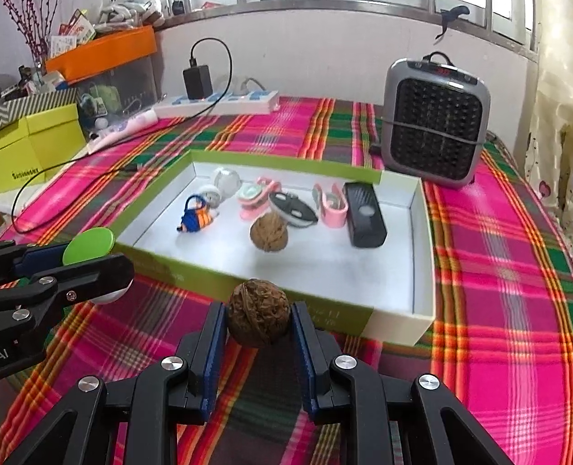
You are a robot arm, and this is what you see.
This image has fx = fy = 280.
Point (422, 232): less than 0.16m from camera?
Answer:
No.
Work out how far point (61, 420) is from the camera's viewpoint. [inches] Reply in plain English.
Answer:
The camera is separated from point (61, 420) by 1.6in.
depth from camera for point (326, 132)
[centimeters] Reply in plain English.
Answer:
The camera is separated from point (326, 132) by 39.1cm.
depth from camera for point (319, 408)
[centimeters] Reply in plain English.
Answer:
Point (319, 408) lies at roughly 6.5cm from the camera.
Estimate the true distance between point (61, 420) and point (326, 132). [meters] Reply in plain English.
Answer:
The segment joining point (61, 420) and point (326, 132) has a length of 0.418m.
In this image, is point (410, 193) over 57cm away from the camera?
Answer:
No.
